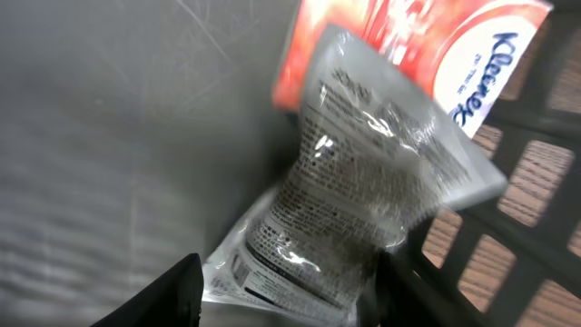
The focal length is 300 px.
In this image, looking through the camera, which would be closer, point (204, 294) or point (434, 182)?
point (434, 182)

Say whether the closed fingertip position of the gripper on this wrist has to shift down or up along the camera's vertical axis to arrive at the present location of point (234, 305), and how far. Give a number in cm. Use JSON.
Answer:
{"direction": "down", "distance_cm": 4.3}

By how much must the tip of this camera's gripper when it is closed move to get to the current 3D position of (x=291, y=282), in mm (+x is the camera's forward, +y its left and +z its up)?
(16, -1, -11)

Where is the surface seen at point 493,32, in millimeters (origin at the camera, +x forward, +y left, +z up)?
(90, -62, 41)

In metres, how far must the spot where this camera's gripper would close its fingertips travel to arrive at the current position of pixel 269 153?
0.05

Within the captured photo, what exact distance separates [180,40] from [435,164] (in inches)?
3.97

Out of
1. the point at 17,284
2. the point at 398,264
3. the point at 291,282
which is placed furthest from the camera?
the point at 17,284

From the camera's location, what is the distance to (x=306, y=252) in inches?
4.15

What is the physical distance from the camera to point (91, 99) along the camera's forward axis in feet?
0.38

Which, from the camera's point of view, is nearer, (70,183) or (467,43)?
(467,43)

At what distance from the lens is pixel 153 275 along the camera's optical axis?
14.7cm

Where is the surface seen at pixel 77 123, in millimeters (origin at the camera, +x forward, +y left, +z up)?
(118, 86, 17)

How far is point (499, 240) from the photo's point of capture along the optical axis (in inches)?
4.02

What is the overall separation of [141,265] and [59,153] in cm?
6.4

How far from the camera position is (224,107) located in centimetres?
12.2

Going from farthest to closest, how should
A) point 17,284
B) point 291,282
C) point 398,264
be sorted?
point 17,284
point 291,282
point 398,264

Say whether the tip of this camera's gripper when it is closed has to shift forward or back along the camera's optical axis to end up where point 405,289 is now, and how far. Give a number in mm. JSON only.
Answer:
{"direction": "back", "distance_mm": 26}

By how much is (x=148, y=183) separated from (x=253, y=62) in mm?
70

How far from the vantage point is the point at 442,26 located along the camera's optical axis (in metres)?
0.09

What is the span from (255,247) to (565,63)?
11.8cm

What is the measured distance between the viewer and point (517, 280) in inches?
3.74

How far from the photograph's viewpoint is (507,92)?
4.10 inches

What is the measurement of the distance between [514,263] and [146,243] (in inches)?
5.92

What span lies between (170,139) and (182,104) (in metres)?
0.02

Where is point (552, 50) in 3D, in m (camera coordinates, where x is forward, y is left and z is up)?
(0.092, -0.082, 0.036)

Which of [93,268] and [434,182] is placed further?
[93,268]

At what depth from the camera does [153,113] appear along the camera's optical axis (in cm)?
12.0
